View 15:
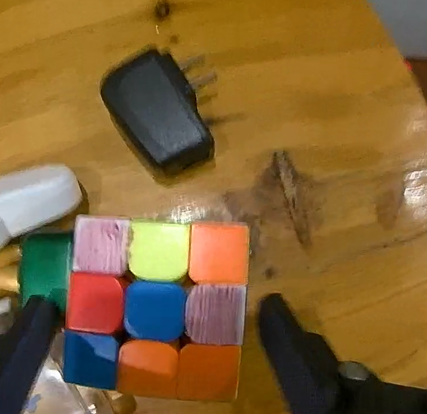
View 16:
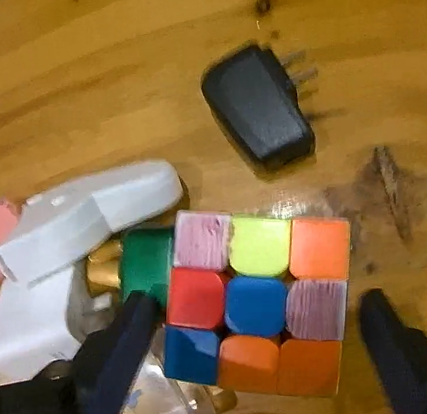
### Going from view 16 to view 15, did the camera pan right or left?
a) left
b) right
b) right

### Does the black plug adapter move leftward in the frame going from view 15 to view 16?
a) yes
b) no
b) no

